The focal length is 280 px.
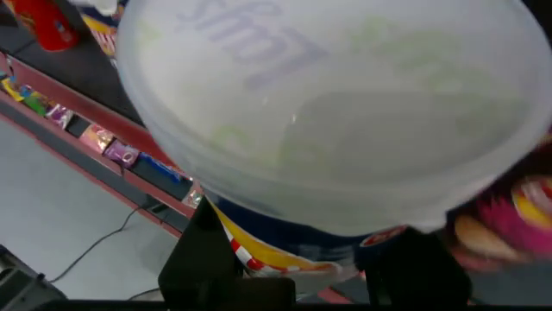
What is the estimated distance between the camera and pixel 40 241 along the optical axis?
48.24 inches

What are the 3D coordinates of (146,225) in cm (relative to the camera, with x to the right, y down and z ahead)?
(-55.7, 30.7, 123.5)

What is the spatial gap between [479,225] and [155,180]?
786 millimetres

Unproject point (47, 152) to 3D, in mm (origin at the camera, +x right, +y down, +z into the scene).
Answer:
(-1102, -18, 1375)

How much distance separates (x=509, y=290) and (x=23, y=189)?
5.746ft

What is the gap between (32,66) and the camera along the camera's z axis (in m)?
0.494

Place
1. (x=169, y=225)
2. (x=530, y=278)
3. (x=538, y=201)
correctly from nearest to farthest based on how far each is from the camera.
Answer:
(x=538, y=201) → (x=530, y=278) → (x=169, y=225)

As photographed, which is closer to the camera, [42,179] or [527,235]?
[527,235]

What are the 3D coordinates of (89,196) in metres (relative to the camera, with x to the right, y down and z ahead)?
(-0.848, 0.187, 1.297)

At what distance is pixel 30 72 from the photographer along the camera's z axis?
0.496m

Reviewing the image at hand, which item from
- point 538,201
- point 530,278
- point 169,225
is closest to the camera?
point 538,201

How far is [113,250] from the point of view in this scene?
3.969ft

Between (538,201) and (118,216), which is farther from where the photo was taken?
(118,216)

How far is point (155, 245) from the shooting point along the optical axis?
3.950 feet

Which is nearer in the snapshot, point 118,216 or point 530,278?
point 530,278

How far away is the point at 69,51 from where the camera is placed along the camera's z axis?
1.677 ft

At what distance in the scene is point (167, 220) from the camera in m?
1.183

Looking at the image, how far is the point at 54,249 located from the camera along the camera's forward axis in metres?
1.213

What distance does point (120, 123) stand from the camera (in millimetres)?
430

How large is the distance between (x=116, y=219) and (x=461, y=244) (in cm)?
133.7

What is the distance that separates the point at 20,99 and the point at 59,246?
0.643 metres

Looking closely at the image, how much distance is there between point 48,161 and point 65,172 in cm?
10.3

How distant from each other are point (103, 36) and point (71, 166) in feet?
4.561
